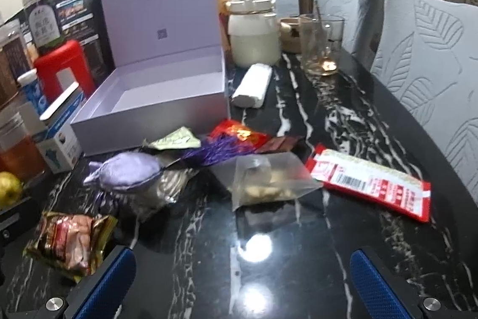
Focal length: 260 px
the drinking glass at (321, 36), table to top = 10.8 cm
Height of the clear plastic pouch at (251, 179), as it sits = 4.5 cm
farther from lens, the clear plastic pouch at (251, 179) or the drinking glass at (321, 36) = The drinking glass
